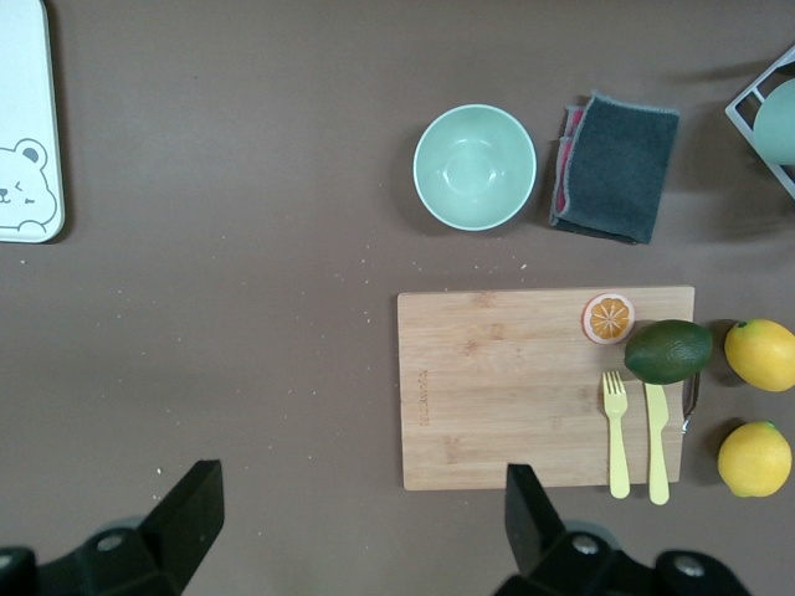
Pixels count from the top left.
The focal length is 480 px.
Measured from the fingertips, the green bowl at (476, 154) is 405 millimeters away.
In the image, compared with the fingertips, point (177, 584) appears lower.
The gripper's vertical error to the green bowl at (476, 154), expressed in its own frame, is 171 millimeters up.
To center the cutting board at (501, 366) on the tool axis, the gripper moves 128 millimeters to the right and 59 millimeters down.
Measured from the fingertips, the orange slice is 436 millimeters away.
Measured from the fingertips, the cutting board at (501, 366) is 399 millimeters away.
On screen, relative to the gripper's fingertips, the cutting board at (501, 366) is higher.
